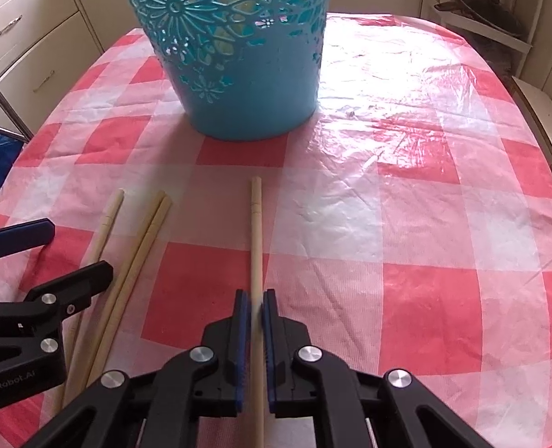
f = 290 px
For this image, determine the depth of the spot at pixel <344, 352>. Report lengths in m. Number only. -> 0.114
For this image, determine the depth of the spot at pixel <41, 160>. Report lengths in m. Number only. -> 0.198
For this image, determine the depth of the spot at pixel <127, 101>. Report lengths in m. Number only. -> 0.224
